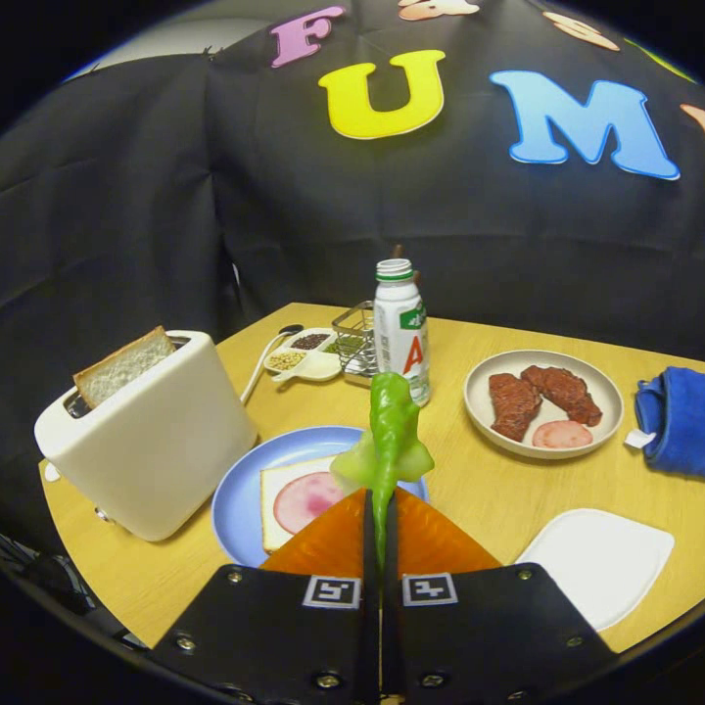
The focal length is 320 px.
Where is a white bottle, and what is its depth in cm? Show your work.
Position in the image: (401, 328)
Edges: (374, 334), (427, 330)
Size in pixels = √((427 - 374)² + (334 - 330)²) = 53 px
Real size ≈ 6.1 cm
Distance = focal length · real size / size in pixels = 320 · 6.1 / 53 = 36.8 cm
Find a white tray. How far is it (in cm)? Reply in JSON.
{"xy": [599, 563], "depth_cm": 16.7}
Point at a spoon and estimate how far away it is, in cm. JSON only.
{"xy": [314, 367], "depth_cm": 52.5}
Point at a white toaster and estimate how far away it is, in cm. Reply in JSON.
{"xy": [154, 441], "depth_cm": 22.6}
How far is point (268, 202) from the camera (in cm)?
71.4
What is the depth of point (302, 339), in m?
0.63
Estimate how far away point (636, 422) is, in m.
0.32
